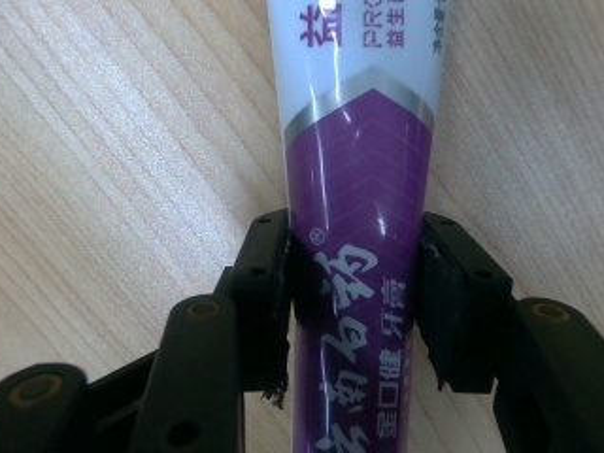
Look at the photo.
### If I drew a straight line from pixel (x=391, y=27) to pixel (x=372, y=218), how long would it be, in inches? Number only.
1.4

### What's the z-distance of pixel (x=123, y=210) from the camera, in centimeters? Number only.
10.7

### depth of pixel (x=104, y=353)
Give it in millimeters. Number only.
117

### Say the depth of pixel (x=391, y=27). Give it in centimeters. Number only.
7.7

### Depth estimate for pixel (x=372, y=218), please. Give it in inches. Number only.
3.2

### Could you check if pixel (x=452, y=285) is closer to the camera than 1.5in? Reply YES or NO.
NO

